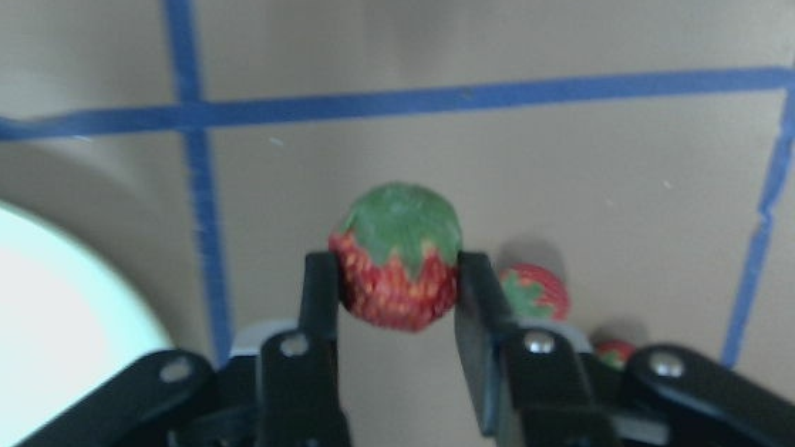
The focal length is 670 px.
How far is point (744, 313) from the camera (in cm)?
31.2
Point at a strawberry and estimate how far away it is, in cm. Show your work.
Location: (398, 241)
Edges: (386, 327), (401, 184)
Apparent size = sqrt((401 - 386)**2 + (327 - 184)**2) = 144 px
Real size ~ 3.3 cm
Distance from the camera = focal length * real size / apparent size = 670 * 3.3 / 144 = 15.4 cm
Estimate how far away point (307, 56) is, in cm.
23.3
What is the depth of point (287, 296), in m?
0.272
